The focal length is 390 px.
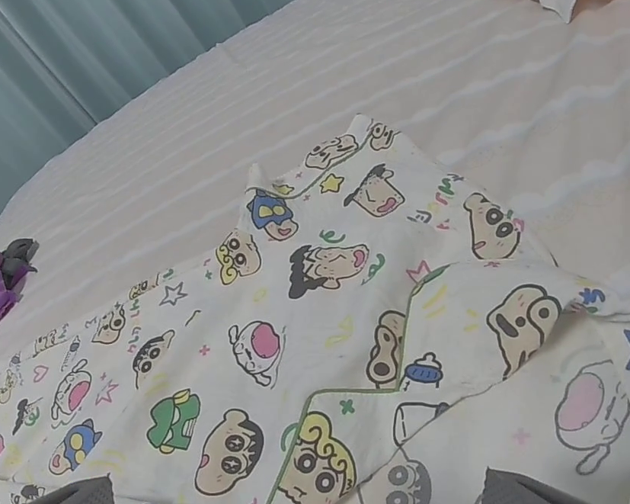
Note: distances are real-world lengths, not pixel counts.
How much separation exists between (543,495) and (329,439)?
0.123 meters

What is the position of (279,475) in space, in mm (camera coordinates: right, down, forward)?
(-16, 105, 169)

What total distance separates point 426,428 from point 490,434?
0.099ft

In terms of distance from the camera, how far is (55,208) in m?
0.792

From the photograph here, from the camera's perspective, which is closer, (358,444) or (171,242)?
(358,444)

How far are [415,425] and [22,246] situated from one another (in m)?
0.785

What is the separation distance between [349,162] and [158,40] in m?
1.384

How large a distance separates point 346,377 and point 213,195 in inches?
11.57

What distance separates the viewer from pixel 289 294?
0.266 metres

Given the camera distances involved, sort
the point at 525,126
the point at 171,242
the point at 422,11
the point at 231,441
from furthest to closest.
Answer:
the point at 422,11 → the point at 171,242 → the point at 525,126 → the point at 231,441

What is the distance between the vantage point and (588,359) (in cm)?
16.1

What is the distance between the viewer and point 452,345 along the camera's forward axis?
19.3cm

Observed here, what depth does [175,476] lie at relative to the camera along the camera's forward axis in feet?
0.686

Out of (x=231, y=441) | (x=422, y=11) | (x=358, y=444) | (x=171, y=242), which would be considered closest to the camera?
(x=358, y=444)

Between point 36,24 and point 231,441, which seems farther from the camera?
point 36,24

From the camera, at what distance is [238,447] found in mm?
205

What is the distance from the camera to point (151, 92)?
3.656 feet

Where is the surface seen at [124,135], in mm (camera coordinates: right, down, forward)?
(-467, -296, 901)

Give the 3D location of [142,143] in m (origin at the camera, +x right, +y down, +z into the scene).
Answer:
(-0.350, -0.226, 0.754)

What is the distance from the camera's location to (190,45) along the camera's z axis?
1.379 metres

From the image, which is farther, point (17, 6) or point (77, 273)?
point (17, 6)

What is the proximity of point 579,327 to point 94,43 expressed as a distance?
1704mm

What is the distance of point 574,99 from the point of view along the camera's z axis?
0.898 feet
